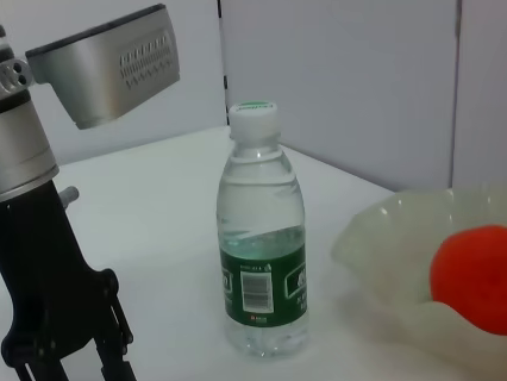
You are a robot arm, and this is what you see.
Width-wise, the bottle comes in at 5.7 cm.
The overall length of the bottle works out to 17.9 cm.
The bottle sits 47.0 cm from the camera.
